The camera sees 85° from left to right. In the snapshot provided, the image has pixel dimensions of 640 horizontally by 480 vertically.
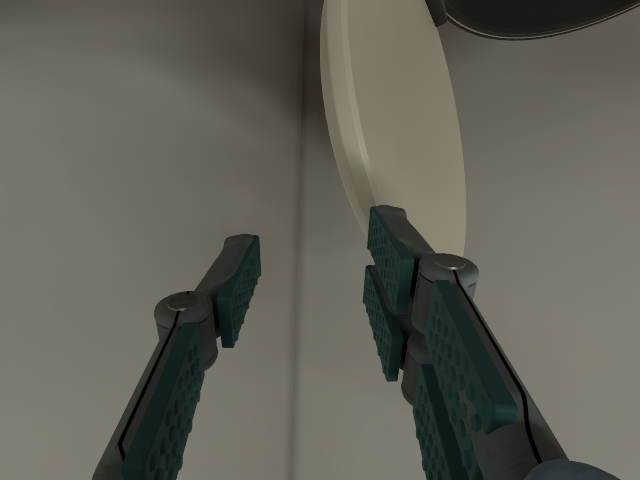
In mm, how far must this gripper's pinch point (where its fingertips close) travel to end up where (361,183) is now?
58

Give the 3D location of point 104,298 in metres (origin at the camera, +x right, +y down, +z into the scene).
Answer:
(-0.273, 0.074, 0.442)

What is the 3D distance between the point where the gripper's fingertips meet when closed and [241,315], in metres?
0.030

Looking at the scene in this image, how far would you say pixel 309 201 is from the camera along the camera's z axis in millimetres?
808

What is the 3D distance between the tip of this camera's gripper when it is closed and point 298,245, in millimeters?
670

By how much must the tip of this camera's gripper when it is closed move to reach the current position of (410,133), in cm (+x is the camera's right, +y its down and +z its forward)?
(5.9, -8.0, 8.7)

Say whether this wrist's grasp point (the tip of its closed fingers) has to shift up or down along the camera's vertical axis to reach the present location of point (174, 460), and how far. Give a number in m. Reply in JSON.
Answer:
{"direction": "down", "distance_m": 0.030}

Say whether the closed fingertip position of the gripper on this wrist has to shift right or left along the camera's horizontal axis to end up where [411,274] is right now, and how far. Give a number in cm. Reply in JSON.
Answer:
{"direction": "right", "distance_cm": 2.8}

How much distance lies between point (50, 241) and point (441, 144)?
43.3 centimetres

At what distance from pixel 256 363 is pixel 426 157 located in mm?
530

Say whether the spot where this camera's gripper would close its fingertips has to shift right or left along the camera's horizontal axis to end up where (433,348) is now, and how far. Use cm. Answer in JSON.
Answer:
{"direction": "right", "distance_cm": 2.9}

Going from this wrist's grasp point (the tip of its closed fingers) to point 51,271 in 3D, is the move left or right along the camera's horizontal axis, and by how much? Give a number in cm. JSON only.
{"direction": "left", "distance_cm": 30.4}

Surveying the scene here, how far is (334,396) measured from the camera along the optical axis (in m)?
0.668

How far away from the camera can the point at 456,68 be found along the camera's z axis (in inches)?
26.59

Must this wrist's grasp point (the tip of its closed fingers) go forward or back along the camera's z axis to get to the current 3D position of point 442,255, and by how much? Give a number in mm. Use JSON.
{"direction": "back", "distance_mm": 37}

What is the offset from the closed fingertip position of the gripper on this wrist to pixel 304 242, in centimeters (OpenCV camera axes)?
(-3.3, -0.8, 66.0)

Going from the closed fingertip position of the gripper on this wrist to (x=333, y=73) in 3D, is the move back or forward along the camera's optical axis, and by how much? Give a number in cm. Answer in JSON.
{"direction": "forward", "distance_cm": 2.7}

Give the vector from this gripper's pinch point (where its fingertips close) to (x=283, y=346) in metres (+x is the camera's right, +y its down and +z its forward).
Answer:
(-0.072, 0.205, 0.585)

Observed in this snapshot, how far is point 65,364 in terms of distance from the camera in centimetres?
39.8

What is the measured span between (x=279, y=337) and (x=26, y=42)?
0.584 meters
